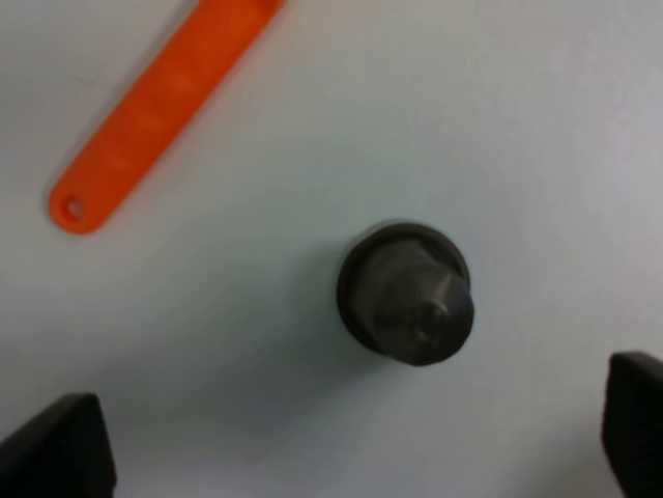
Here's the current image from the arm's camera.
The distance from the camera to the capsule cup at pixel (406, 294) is 12 centimeters.
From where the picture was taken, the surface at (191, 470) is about 16 centimeters away.
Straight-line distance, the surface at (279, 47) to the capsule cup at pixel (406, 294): 6 centimeters.
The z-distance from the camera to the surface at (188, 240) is 15 centimeters.
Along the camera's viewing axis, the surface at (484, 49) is 15 centimeters out.
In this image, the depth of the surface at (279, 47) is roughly 14 centimeters.
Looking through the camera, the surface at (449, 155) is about 15 centimeters away.
